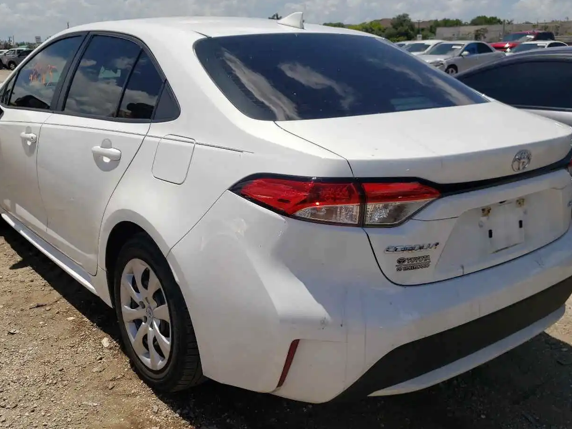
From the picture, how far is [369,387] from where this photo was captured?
6.64 ft

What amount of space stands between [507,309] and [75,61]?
104 inches

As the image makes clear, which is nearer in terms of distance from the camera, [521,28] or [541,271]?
[541,271]

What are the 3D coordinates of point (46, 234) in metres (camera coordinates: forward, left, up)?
(3.52, 1.45, -0.12)

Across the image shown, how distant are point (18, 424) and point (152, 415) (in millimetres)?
577

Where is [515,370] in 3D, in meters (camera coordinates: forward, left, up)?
(2.98, -1.16, -0.79)

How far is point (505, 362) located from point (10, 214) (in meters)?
3.42

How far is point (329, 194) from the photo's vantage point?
189 centimetres

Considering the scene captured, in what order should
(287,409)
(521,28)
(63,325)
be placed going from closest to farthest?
(287,409), (63,325), (521,28)

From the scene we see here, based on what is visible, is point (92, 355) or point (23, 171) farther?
point (23, 171)

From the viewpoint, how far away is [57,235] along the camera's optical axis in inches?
132

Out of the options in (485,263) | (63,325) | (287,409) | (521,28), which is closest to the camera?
(485,263)

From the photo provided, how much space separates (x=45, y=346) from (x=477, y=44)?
73.6 feet

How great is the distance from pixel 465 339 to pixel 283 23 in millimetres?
1915

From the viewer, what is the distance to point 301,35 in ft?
9.64

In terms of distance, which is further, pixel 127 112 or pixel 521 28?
pixel 521 28

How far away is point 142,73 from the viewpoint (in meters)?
2.76

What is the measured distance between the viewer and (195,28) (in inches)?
110

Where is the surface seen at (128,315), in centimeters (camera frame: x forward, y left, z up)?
(275, 74, -47)

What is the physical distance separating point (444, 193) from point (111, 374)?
188 cm

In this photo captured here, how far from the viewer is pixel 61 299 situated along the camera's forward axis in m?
3.71

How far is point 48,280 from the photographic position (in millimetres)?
3995

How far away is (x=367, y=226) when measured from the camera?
192 centimetres
